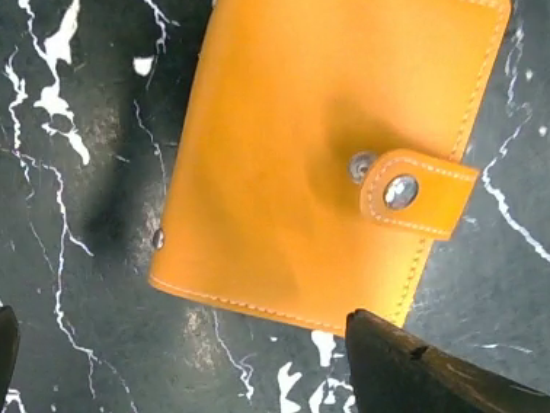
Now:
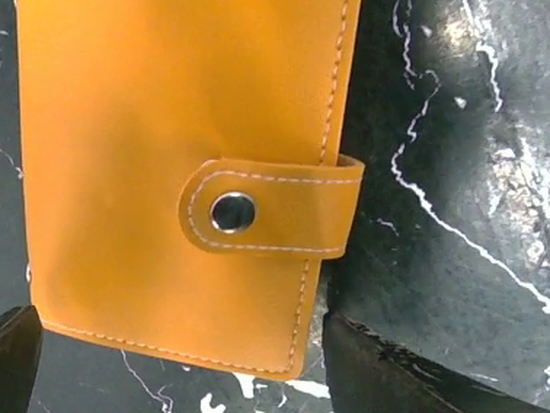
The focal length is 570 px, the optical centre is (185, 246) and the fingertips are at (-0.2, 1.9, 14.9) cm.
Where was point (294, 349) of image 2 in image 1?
[397, 316]
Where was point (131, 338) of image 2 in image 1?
[254, 302]
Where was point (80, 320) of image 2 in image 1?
[206, 285]
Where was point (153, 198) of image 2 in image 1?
[317, 177]
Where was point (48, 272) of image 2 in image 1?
[182, 239]
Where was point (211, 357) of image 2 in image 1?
[326, 321]
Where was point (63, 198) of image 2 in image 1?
[222, 172]
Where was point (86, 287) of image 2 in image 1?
[219, 254]
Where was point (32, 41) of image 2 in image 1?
[228, 34]
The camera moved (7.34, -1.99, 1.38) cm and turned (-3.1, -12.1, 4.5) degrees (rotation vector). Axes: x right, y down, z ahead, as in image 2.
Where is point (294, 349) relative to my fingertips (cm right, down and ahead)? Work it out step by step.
Match in image 1: (397, 316)
Lens distortion: small
Without the rotation = (397, 316) rotated by (3.1, 12.1, -4.5) degrees = (551, 267)
Shift in x = 551 - 294 = 257 px
Pixels from centre = 551 - 185 = 366 px
Depth = (focal length * move right - pixels from centre * move ahead) / shift = (570 * 7.34 - 366 * 1.38) / 257 = (4183.8 - 505.08) / 257 = 3678.72 / 257 = 14.3 cm
Right of the camera = (x - centre x) * depth / focal length = (294 - 185) * 14.3 / 570 = 2.7 cm
Down from the camera = (y - centre y) * depth / focal length = (349 - 246) * 14.3 / 570 = 2.6 cm
From the fingertips = (right, down, depth) - fingertips = (2.7, 2.6, 14.3) - (-0.2, 1.9, 14.9) = (2.9, 0.7, -0.6) cm
Would the fingertips close on that exact spot? maybe
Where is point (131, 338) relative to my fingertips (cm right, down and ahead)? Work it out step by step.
Match in image 1: (254, 302)
Lens distortion: small
Without the rotation = (254, 302) rotated by (3.1, 12.1, -4.5) degrees = (384, 262)
Shift in x = 384 - 131 = 253 px
Pixels from centre = 384 - 185 = 199 px
Depth = (focal length * move right - pixels from centre * move ahead) / shift = (570 * 7.34 - 199 * 1.38) / 253 = (4183.8 - 274.62) / 253 = 3909.18 / 253 = 15.5 cm
Right of the camera = (x - centre x) * depth / focal length = (131 - 185) * 15.5 / 570 = -1.5 cm
Down from the camera = (y - centre y) * depth / focal length = (338 - 246) * 15.5 / 570 = 2.5 cm
From the fingertips = (right, down, depth) - fingertips = (-1.5, 2.5, 15.5) - (-0.2, 1.9, 14.9) = (-1.3, 0.6, 0.6) cm
Would the fingertips close on that exact spot? yes
